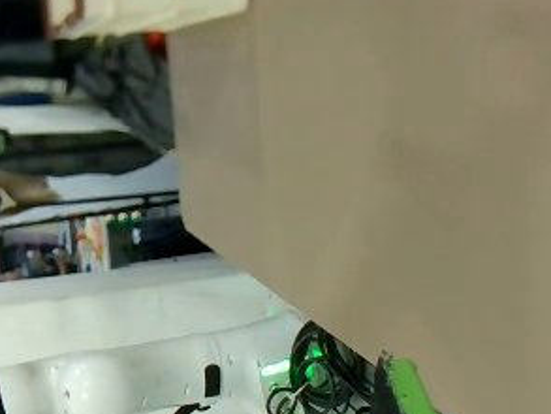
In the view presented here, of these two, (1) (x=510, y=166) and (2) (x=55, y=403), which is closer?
(1) (x=510, y=166)

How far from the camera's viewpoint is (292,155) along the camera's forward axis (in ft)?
2.396

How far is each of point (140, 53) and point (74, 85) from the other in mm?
278

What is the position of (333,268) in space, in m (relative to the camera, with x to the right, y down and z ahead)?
(0.058, 0.060, 0.674)

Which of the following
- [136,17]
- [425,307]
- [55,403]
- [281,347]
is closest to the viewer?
[425,307]

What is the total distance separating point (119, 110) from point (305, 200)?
46.34 inches

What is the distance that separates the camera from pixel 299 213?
0.729 meters

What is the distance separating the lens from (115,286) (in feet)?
6.175

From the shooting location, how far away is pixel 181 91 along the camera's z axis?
1060 millimetres

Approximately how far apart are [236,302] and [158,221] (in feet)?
3.289

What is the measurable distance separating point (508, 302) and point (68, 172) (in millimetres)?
1505

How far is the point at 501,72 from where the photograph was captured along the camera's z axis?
42.0cm

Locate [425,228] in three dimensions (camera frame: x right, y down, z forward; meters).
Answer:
(0.116, 0.017, 0.522)

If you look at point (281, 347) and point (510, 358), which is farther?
point (281, 347)

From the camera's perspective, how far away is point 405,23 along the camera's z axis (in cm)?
50.8

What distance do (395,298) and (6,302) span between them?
1.463 meters

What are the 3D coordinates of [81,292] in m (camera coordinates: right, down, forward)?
(-0.531, 0.241, 1.844)

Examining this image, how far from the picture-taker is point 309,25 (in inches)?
25.63

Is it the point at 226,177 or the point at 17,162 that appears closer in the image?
the point at 226,177

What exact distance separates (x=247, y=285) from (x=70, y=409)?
1116 millimetres

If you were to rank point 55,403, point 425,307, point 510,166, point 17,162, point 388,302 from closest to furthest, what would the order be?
point 510,166 → point 425,307 → point 388,302 → point 55,403 → point 17,162

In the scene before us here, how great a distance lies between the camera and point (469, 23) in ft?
1.446

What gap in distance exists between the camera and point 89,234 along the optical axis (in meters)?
2.677
